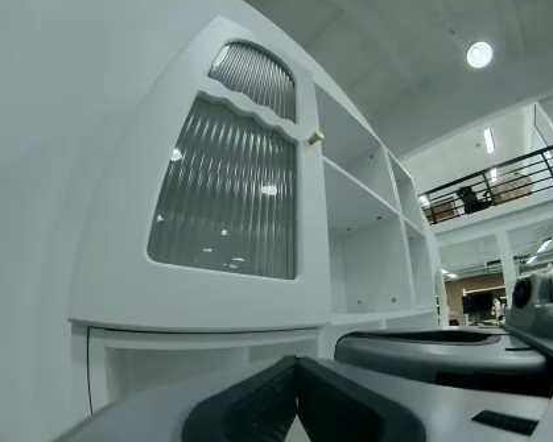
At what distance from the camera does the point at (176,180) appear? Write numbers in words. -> twenty-one centimetres
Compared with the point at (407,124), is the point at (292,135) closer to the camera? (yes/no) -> yes
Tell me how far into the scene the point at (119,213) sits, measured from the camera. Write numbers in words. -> sixteen centimetres
